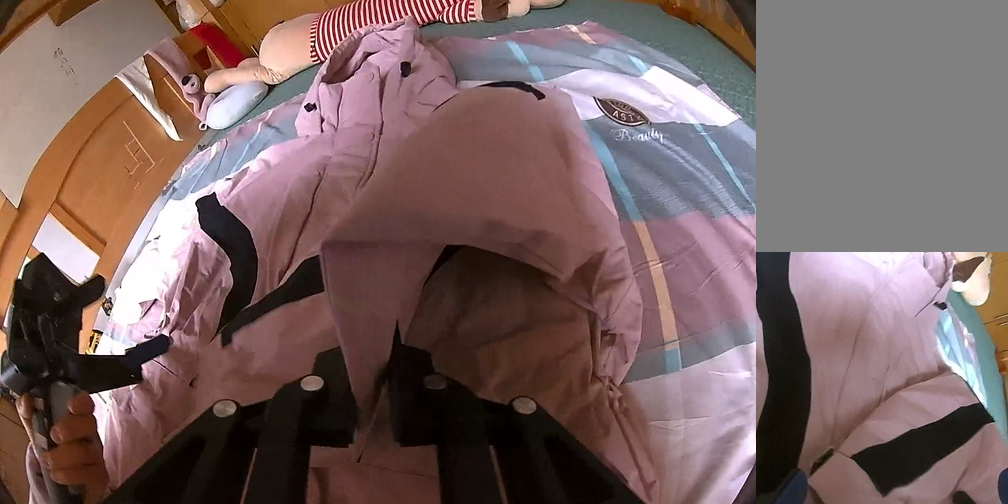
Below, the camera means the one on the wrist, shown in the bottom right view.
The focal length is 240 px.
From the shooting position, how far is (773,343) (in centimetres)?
19.2

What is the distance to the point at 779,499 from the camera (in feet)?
0.261

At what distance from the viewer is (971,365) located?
73.9cm

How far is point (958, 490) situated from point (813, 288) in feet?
0.904

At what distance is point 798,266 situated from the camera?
22.3cm

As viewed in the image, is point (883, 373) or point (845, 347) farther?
point (883, 373)

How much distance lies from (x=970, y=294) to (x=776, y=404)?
97.2 centimetres

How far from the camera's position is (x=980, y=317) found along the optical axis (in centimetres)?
134.5

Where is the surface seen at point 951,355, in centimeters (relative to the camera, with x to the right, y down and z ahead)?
(18.4, -6.1, 62.0)

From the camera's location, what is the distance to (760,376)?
0.170m

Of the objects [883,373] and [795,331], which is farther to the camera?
[883,373]

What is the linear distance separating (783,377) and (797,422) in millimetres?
39

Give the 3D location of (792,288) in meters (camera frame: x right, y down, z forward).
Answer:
(-0.091, -0.092, 0.219)

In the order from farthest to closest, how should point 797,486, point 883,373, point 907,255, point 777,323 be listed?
point 907,255, point 883,373, point 777,323, point 797,486

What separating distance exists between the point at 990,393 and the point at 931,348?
0.689m

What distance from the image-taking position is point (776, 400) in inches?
6.97

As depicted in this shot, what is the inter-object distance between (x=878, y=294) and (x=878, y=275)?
31mm

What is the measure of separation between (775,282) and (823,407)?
0.130 m

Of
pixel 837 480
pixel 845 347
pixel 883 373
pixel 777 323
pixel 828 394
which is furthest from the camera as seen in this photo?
pixel 883 373

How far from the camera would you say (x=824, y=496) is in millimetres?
166

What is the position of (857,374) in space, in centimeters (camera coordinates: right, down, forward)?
(-2.9, -0.4, 27.2)

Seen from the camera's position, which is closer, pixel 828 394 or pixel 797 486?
pixel 797 486

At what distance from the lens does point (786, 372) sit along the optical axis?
0.194m
